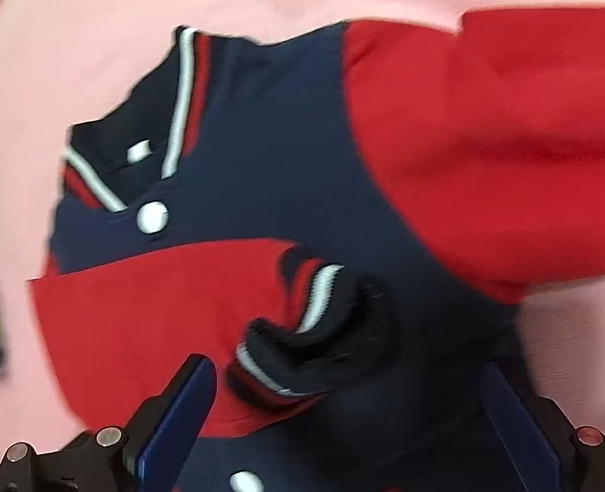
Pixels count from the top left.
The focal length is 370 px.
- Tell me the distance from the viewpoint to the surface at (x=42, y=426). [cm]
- about 45.7 centimetres
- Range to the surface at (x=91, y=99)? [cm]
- about 34.9 centimetres
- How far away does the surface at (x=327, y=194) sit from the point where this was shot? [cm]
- about 19.1 centimetres
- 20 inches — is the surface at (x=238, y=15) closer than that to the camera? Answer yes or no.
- yes
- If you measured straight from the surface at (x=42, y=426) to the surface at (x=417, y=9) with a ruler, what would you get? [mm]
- about 750 millimetres
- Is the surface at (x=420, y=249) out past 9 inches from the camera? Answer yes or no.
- no
